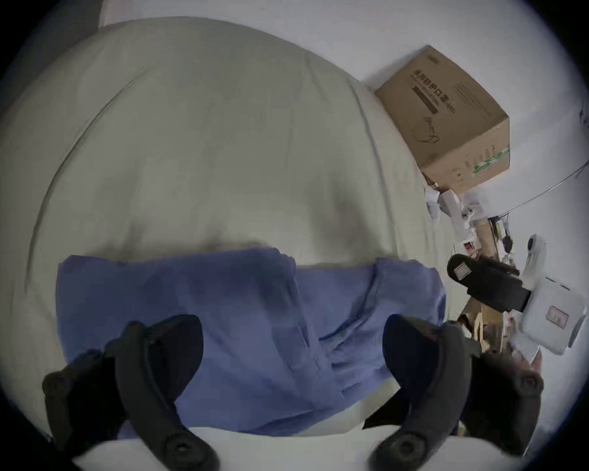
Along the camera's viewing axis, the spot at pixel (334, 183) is 24.3 centimetres out.
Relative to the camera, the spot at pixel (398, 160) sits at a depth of 47.3 centimetres.
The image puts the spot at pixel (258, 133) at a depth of 19.6 centimetres.
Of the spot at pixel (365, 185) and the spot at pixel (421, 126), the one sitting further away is the spot at pixel (421, 126).
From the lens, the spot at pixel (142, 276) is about 9.9 centimetres away.
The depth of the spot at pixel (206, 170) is 14.9 centimetres.
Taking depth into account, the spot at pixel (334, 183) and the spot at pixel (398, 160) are 38.2 centimetres apart.
